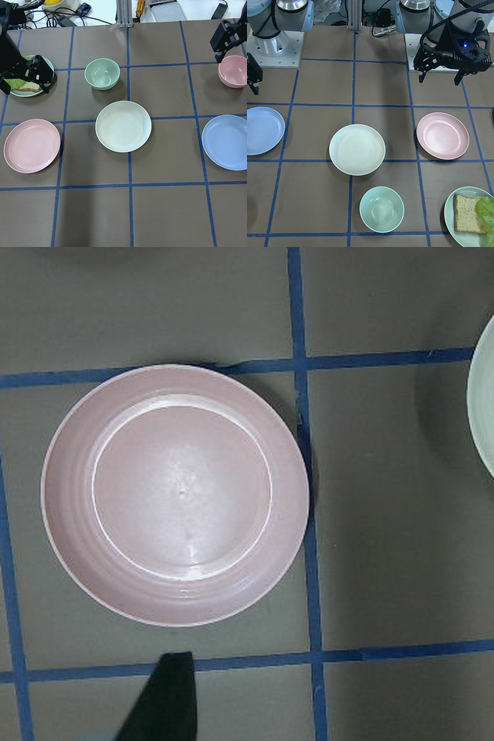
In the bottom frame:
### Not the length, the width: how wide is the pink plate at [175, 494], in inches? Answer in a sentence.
From the image, the width of the pink plate at [175, 494] is estimated at 8.1 in.

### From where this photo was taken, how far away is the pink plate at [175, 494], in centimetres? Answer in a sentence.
From the viewpoint of this photo, the pink plate at [175, 494] is 48.9 cm away.

